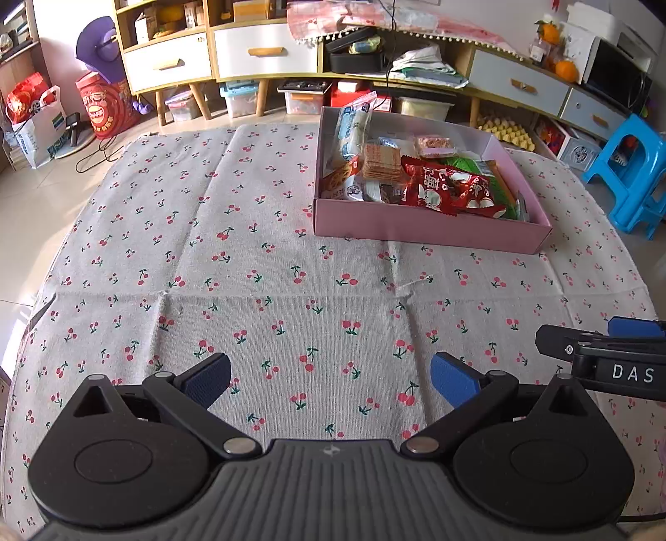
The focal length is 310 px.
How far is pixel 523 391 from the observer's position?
82mm

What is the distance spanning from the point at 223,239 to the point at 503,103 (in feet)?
3.848

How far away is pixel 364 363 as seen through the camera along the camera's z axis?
0.213m

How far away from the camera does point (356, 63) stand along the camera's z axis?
83.6 centimetres

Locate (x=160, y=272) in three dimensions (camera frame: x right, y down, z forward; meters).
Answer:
(-0.155, -0.009, 0.252)

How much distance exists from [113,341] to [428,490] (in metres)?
0.261

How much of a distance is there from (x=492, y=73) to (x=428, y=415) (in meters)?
1.161

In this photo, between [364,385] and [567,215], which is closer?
[364,385]

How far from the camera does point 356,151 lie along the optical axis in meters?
0.296

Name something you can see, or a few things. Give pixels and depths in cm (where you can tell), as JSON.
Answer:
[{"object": "cherry-print cloth", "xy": [250, 250], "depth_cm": 26.9}, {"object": "blue plastic stool", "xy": [637, 175]}, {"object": "pink box", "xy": [429, 227], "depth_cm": 26.5}, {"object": "long white-blue pack", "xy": [354, 125], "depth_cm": 30.7}]

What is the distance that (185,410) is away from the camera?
70 mm

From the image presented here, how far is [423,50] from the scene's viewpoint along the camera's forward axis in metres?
0.826

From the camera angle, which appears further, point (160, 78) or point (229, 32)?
point (160, 78)

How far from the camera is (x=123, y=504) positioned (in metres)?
0.034

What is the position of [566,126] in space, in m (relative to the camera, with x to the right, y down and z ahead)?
(1.048, -0.694, 0.939)

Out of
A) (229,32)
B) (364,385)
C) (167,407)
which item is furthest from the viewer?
(229,32)

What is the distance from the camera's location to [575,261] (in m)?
0.287

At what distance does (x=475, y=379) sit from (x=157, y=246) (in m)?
0.289
